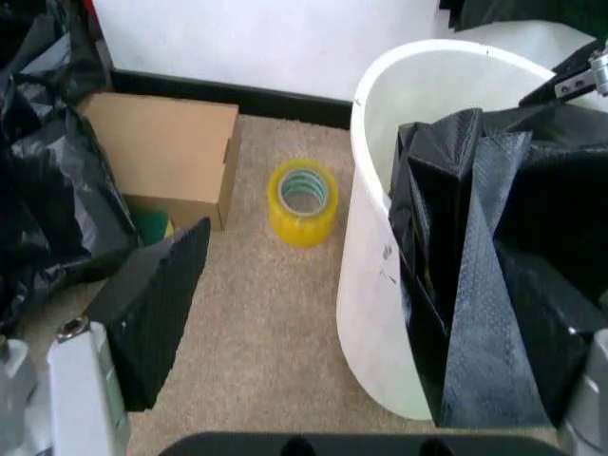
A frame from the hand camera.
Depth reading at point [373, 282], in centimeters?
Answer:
29.5
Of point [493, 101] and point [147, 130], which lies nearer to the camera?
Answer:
point [493, 101]
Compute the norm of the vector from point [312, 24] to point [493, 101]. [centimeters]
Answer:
34.0
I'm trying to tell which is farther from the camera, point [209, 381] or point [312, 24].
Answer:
point [312, 24]
